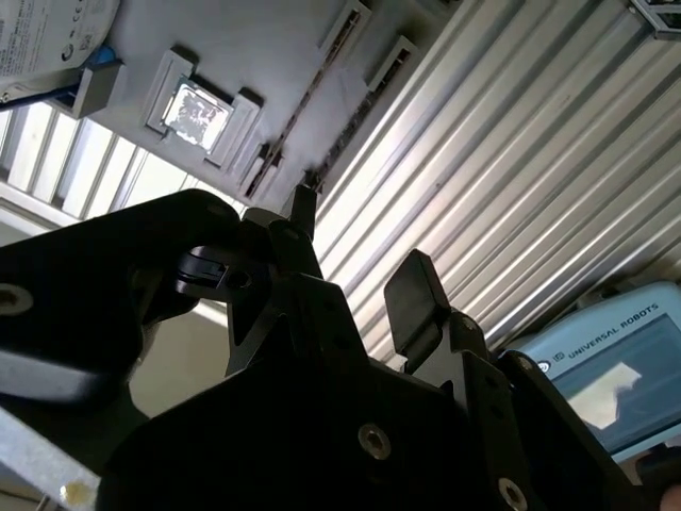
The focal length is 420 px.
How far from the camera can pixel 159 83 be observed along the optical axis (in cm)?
26.4

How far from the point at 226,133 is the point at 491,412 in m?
0.25

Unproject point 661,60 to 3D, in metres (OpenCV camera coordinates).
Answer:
(0.213, -0.128, 0.276)

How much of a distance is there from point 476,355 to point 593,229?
0.29 metres

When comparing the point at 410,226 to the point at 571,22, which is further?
the point at 410,226

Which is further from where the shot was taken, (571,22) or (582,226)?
(582,226)

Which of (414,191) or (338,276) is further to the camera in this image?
(338,276)

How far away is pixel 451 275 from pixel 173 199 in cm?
29.7

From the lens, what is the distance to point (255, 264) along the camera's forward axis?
0.341 ft

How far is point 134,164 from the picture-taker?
30.9 cm

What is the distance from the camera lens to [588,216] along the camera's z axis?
337mm

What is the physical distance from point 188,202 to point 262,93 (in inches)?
7.83

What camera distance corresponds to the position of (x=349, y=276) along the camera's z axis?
14.32 inches

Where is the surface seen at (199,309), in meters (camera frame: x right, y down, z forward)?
(-0.127, 0.050, 0.381)

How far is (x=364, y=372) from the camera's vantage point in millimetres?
75

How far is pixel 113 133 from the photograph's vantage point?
29.7 centimetres

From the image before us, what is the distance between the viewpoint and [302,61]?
10.54 inches

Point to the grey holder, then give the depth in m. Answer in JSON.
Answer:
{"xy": [267, 54], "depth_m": 0.265}

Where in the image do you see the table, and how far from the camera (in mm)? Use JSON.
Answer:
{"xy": [511, 160], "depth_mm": 311}
